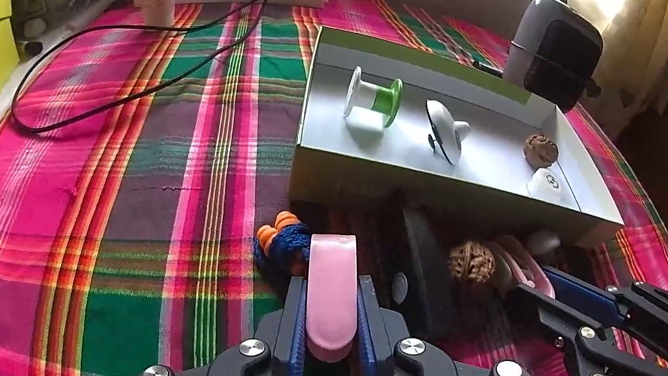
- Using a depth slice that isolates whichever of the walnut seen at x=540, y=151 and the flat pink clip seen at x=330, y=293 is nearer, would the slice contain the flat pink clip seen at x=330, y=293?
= yes
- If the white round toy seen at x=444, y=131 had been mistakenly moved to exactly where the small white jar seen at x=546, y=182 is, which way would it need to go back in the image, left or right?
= left
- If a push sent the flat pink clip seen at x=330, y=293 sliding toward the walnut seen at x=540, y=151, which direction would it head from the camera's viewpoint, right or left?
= right
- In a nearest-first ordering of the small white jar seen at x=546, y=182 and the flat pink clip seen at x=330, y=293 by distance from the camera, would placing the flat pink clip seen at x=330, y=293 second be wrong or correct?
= wrong
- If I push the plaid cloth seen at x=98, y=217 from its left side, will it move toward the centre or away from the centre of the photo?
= toward the centre
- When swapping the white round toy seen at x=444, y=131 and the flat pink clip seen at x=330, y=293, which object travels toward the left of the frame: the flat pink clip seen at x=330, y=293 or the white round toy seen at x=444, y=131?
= the white round toy
